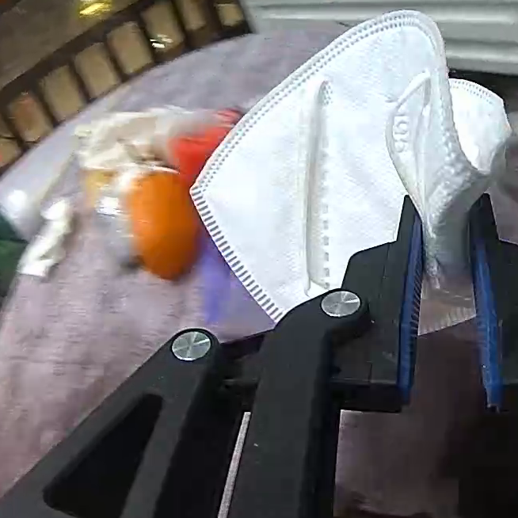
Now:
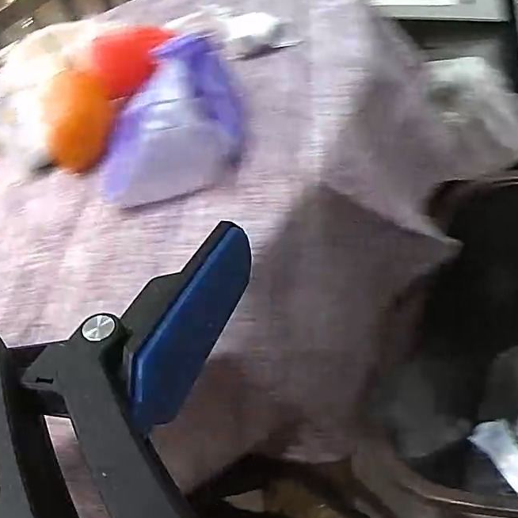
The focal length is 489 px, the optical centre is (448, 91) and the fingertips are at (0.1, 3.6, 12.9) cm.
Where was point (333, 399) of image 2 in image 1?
[411, 463]
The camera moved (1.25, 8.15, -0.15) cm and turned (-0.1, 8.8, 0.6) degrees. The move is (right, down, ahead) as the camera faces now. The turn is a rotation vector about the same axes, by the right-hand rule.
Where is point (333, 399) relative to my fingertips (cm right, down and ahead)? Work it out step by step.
Same point in image 1: (411, 463)
Lens distortion: too large to triangulate
Estimated depth ≈ 24.6 cm
Right of the camera ≈ -6.9 cm
Down from the camera ≈ 18.6 cm
Offset = (right, down, depth) − fingertips = (-6.9, 18.6, 24.6) − (0.1, 3.6, 12.9) = (-7.0, 15.0, 11.7) cm
Between the fingers? no
